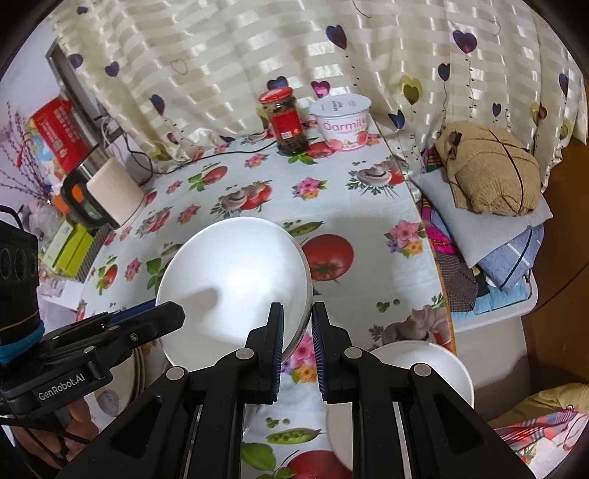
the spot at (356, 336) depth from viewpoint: 8 inches
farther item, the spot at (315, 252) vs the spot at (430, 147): the spot at (430, 147)
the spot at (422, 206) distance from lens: 21 inches
